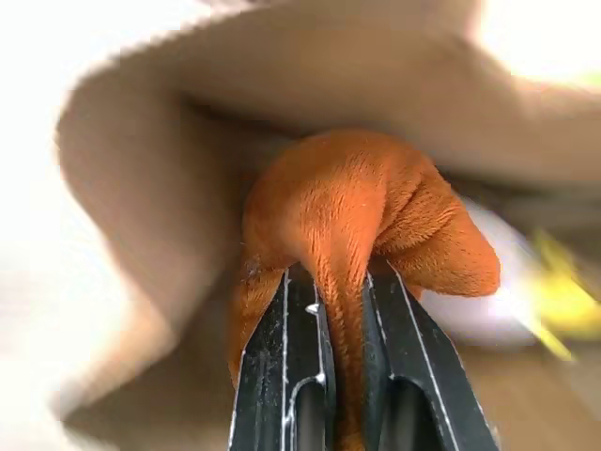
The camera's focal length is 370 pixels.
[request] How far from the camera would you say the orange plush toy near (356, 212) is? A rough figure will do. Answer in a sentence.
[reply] Looking through the camera, the orange plush toy near (356, 212) is about 78 millimetres away.
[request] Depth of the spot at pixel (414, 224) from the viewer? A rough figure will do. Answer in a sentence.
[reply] The spot at pixel (414, 224) lies at roughly 92 millimetres from the camera.
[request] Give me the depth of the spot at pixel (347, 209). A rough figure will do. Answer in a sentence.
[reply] Along the camera's viewing axis, the spot at pixel (347, 209) is 78 millimetres out.
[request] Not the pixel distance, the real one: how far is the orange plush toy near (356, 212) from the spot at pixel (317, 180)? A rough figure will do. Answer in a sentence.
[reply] Measured in 3D, the distance from the orange plush toy near (356, 212) to the spot at pixel (317, 180) is 12 millimetres.
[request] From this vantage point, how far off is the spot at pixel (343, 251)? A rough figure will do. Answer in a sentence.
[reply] The spot at pixel (343, 251) lies at roughly 74 millimetres from the camera.
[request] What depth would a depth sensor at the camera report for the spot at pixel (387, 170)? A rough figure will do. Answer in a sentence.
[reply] The estimated depth of the spot at pixel (387, 170) from the camera is 89 millimetres.
